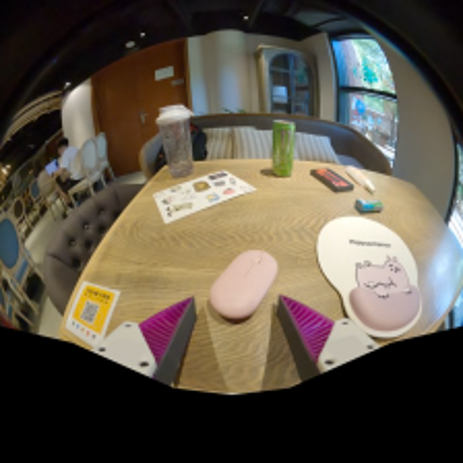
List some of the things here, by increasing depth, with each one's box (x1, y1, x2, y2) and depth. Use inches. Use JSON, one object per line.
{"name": "pink computer mouse", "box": [211, 250, 277, 320], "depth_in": 7.7}
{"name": "green can", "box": [273, 120, 296, 178], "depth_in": 14.9}
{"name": "clear plastic cup", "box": [157, 105, 194, 178], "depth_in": 15.0}
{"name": "white mouse pad", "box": [153, 172, 256, 223], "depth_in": 15.3}
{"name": "black and red box", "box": [310, 167, 353, 192], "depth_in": 15.7}
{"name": "white pen", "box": [345, 165, 376, 192], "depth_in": 18.4}
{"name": "striped cushion", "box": [296, 132, 341, 163], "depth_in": 43.5}
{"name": "striped cushion", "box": [232, 128, 273, 159], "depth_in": 43.9}
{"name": "striped cushion", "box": [203, 128, 232, 159], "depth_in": 49.7}
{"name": "white chair", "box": [68, 138, 105, 207], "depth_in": 69.7}
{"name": "white chair", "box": [95, 132, 116, 180], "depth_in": 87.6}

